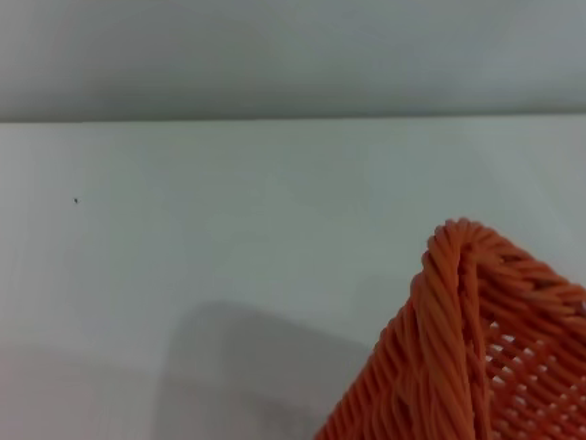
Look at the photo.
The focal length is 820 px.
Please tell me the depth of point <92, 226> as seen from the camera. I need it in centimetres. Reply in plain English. Approximately 37.8 cm.
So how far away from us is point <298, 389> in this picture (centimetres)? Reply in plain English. Looks like 35.2 cm.
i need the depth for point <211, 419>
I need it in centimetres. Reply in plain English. That's 33.7 cm.
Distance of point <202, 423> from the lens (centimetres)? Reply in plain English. That's 33.5 cm.
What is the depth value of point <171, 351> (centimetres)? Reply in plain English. Roughly 35.2 cm.
